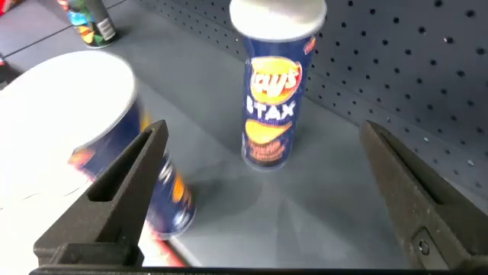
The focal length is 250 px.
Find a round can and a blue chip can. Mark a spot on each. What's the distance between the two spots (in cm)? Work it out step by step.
Round can: pixel (170, 216), depth ≈ 24.5 cm
Blue chip can: pixel (278, 60), depth ≈ 17.9 cm
Offset in the image plane ≈ 16.3 cm
Depth offset = 24.5 - 17.9 = 6.6 cm
Total distance = √(offset in the image plane² + depth offset²) = √(16.3² + 6.6²) = 17.6 cm
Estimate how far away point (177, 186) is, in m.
0.228
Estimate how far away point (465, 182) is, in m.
0.310
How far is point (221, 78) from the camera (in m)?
0.427
